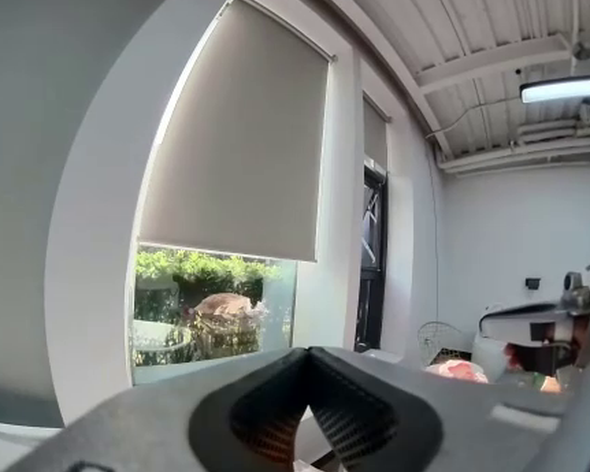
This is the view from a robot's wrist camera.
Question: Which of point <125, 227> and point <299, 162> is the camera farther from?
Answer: Point <299, 162>.

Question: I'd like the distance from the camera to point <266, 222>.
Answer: 86.9 centimetres.

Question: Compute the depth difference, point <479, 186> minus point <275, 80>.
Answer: 123.8 centimetres.

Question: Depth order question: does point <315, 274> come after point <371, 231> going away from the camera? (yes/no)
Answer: No.

